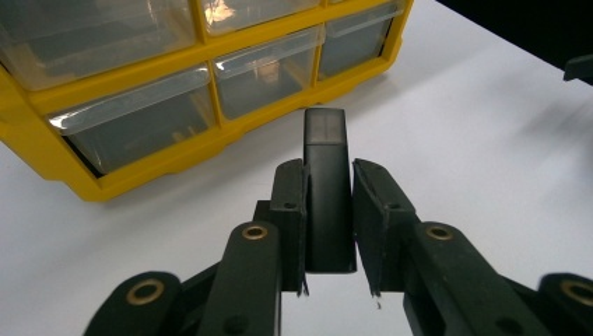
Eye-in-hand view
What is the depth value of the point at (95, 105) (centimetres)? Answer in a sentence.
The point at (95, 105) sits 21.0 cm from the camera.
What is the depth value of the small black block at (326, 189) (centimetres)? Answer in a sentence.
The small black block at (326, 189) sits 9.3 cm from the camera.
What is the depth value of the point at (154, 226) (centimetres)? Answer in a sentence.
The point at (154, 226) sits 27.0 cm from the camera.
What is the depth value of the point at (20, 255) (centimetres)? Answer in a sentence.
The point at (20, 255) sits 24.7 cm from the camera.
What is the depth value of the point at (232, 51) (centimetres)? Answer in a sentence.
The point at (232, 51) sits 24.8 cm from the camera.
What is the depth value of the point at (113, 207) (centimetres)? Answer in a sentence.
The point at (113, 207) sits 27.7 cm from the camera.
